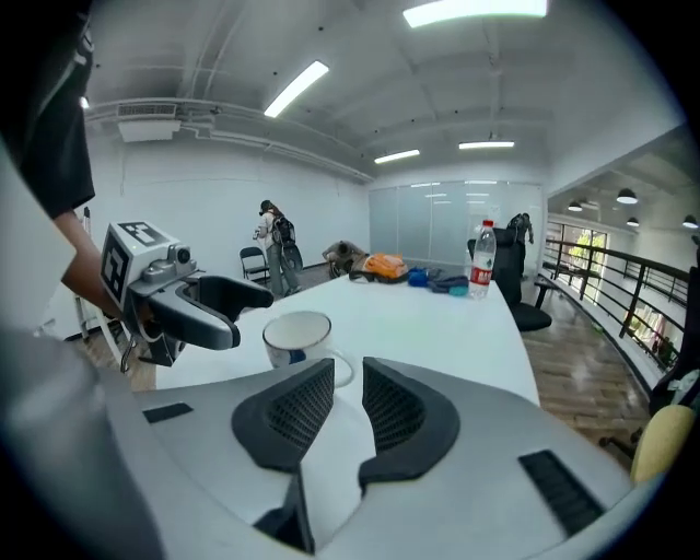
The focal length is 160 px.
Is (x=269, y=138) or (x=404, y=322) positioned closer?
(x=404, y=322)

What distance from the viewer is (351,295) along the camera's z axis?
53.5 cm

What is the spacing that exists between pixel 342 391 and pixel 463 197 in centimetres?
556.8

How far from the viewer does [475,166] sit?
3472 mm

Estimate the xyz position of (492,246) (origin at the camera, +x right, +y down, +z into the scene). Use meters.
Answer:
(0.436, -0.090, 0.399)

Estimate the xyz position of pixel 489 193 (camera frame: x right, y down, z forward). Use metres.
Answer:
(3.910, -2.305, 3.440)

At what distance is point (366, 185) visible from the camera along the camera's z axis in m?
5.75

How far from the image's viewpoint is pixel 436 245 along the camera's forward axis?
187.07 inches

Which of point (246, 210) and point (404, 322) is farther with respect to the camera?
point (246, 210)

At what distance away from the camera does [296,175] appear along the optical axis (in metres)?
3.82

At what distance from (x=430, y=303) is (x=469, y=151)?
573.9cm

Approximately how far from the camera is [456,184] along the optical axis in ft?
12.92

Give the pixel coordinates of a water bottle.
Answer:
(481, 259)

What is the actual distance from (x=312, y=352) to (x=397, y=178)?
6156 mm

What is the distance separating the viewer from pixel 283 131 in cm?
289.1

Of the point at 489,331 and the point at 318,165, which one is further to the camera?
the point at 318,165

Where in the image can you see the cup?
[298,339]

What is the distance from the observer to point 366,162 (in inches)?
203.39

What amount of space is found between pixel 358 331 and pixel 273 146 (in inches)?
158.05
